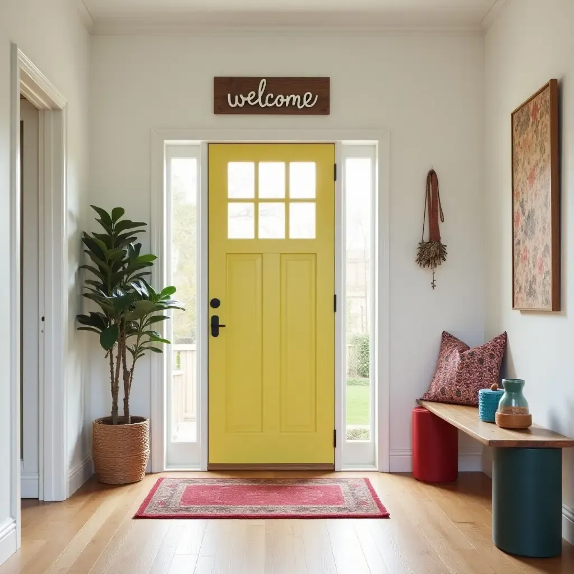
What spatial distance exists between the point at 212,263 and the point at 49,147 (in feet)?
3.90

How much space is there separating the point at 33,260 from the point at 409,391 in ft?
7.71

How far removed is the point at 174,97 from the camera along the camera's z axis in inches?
162

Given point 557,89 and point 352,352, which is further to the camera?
point 352,352

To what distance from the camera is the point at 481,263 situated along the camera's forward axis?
414 cm

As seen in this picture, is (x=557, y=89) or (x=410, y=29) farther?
(x=410, y=29)

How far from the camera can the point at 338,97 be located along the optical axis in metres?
4.13

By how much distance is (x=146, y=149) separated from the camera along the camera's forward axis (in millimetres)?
4109

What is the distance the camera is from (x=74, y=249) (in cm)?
377

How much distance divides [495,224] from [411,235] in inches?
19.8

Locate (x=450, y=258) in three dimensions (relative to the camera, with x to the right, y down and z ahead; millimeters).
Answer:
(1030, -178, 4133)

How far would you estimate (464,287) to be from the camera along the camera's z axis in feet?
13.6

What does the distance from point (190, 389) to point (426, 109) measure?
7.70 ft

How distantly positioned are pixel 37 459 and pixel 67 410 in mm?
300

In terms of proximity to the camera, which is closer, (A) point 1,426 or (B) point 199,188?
(A) point 1,426

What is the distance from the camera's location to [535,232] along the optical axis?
3291mm

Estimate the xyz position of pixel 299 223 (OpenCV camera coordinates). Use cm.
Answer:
(8, -40, 418)

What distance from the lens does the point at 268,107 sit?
13.4 ft

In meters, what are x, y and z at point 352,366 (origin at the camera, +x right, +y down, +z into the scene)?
(0.43, 0.52, 4.26)

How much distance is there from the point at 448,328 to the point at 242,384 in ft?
4.41

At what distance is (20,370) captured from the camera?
3432 millimetres
